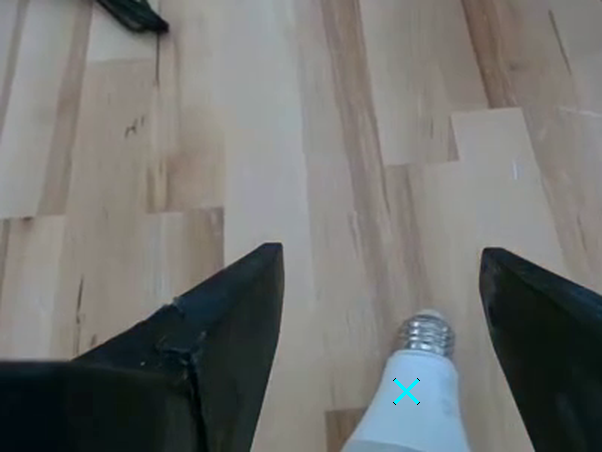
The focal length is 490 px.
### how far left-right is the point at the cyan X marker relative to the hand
Right 1.6 centimeters

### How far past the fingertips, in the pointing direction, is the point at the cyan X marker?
6.2 centimeters

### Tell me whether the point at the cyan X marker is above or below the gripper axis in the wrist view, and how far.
Down 9.2 centimeters

